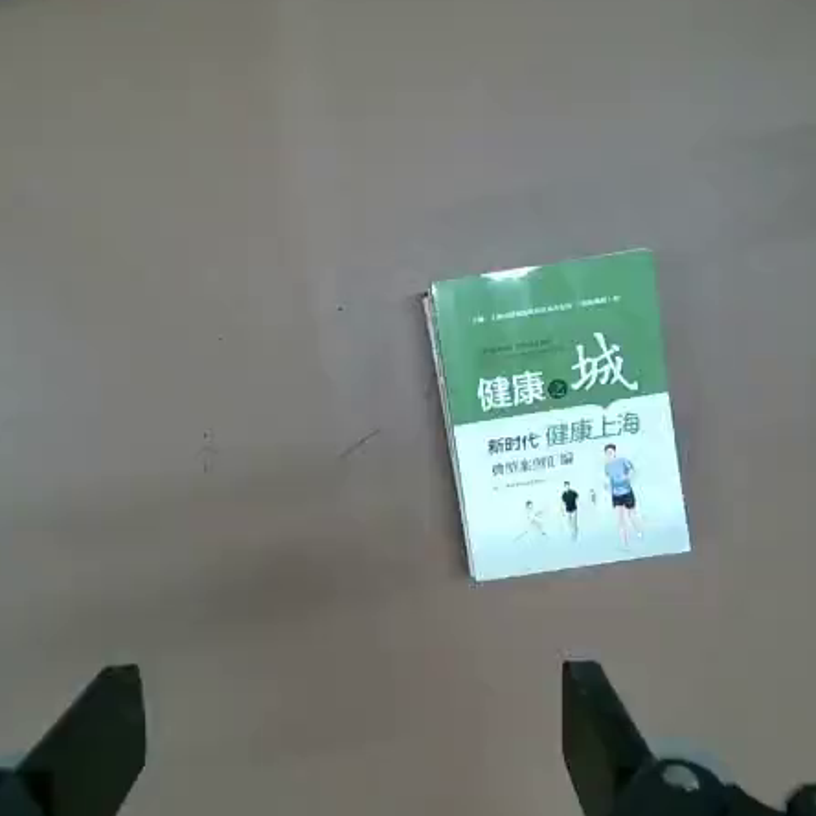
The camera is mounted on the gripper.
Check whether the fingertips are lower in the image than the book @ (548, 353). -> yes
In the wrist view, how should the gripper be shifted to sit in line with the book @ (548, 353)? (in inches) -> 4.9 inches right / 2.2 inches up
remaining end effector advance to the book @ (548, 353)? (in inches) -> 16.1 inches
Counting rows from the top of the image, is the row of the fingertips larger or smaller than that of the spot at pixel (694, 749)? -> smaller
